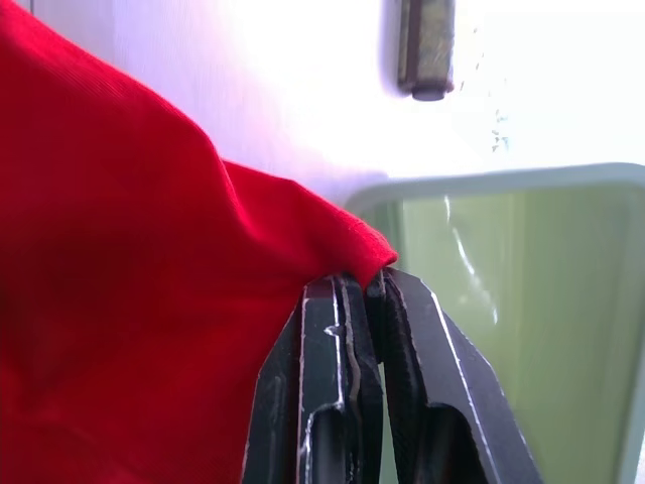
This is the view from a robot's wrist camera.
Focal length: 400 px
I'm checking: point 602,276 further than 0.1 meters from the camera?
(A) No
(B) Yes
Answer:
B
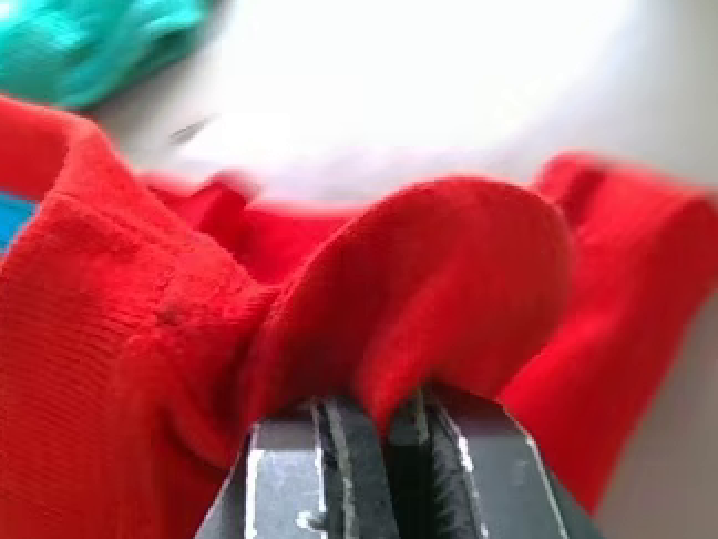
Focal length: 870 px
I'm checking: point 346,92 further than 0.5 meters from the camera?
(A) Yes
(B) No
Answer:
B
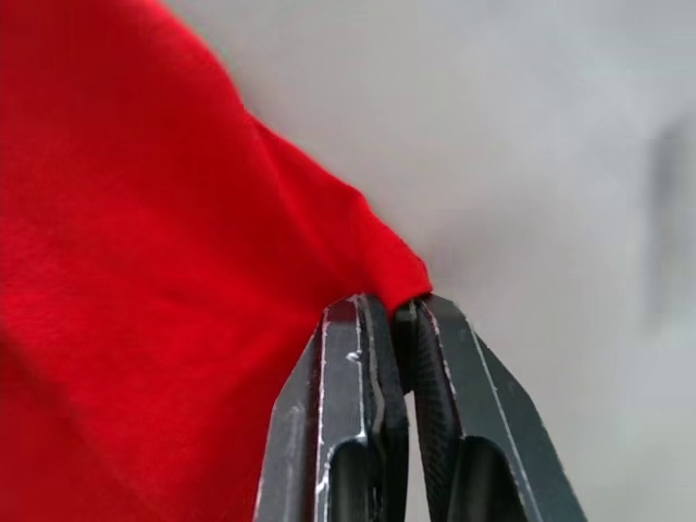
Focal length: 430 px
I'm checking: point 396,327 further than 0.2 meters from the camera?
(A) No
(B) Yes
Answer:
A
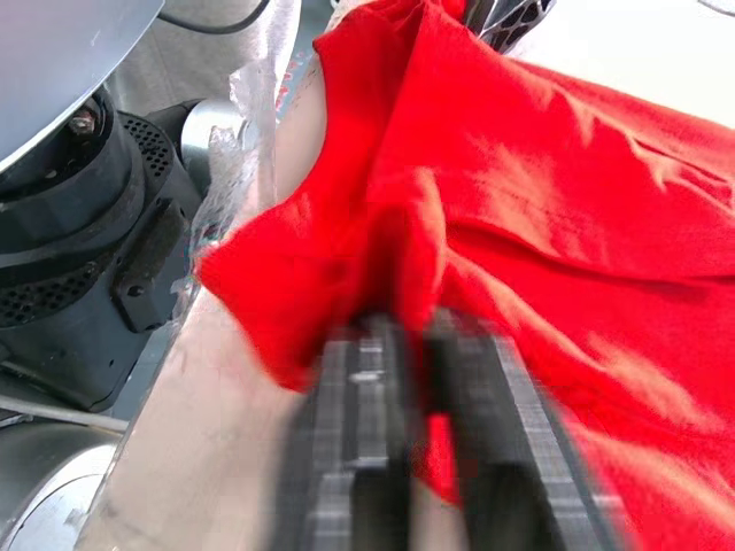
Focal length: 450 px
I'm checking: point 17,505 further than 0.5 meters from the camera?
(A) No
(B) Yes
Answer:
A
